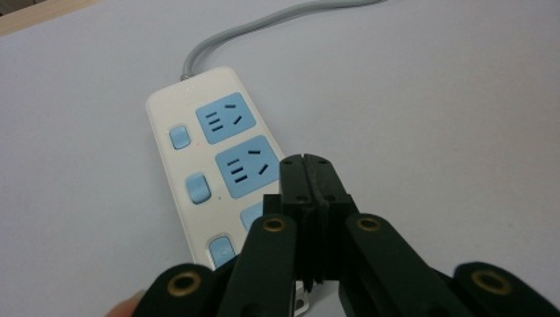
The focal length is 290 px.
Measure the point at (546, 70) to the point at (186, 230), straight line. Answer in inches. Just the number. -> 12.0
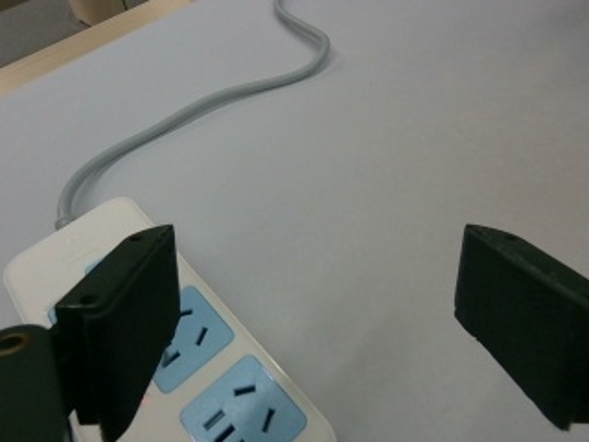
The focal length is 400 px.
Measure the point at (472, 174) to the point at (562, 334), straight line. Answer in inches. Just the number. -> 7.8
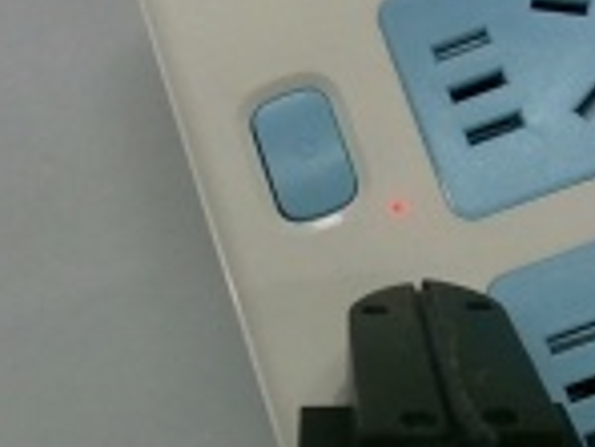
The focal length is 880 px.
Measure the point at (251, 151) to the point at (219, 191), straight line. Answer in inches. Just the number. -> 0.3
